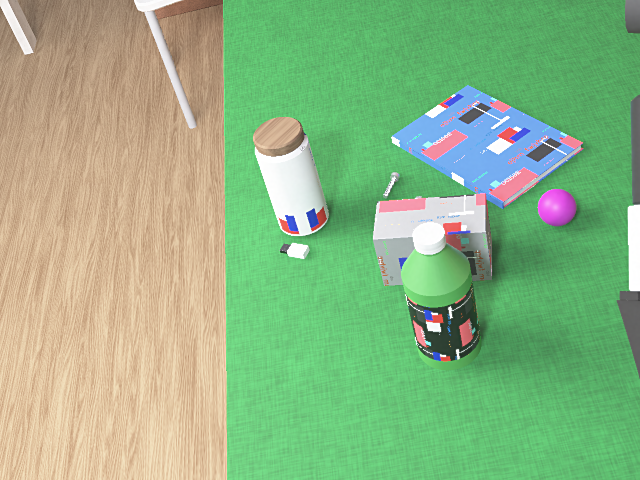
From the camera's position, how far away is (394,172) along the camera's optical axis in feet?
3.937

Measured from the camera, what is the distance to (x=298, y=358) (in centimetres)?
103.0

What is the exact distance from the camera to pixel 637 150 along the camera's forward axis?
2.056ft

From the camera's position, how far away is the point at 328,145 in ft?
4.224

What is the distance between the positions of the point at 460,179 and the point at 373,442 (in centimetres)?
38.2

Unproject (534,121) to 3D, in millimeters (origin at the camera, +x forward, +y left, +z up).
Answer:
(1214, -275, 152)

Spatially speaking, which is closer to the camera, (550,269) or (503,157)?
(550,269)

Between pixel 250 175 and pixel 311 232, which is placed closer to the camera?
pixel 311 232

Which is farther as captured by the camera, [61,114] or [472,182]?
[61,114]

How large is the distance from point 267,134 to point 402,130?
0.792 feet

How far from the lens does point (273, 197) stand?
1131 mm

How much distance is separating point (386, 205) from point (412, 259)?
0.165m

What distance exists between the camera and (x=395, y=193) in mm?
1188

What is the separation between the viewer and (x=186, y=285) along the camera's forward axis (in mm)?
2535

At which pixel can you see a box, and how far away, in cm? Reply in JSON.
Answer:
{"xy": [445, 211], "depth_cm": 103.4}

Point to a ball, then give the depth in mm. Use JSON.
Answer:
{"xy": [557, 207], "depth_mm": 1058}

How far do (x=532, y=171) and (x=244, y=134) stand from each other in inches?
16.58

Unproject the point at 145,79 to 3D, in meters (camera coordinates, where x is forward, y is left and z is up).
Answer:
(3.333, 0.614, 0.564)

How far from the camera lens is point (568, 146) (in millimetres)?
1166
